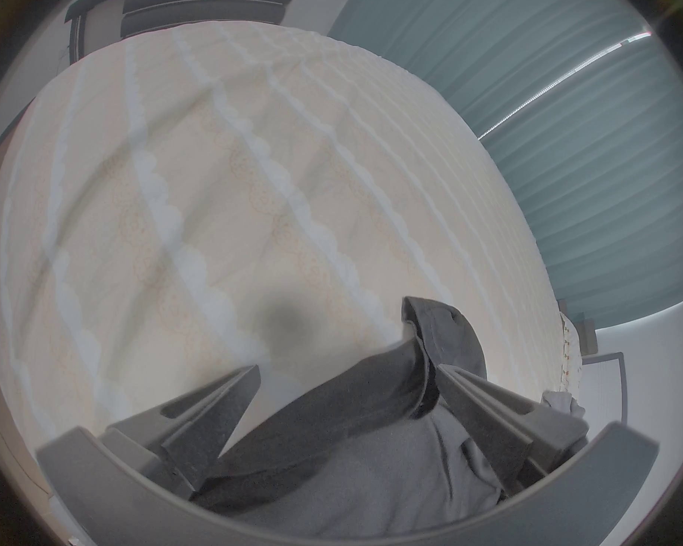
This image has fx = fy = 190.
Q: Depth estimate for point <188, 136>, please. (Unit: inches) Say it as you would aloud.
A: four inches
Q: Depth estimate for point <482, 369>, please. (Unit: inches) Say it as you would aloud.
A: five inches
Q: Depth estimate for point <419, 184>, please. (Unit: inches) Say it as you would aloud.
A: eight inches
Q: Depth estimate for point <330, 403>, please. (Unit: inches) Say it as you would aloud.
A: four inches
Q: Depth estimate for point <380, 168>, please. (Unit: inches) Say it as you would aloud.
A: seven inches
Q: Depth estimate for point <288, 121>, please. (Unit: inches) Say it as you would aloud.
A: six inches
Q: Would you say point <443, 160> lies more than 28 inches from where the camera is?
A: nope
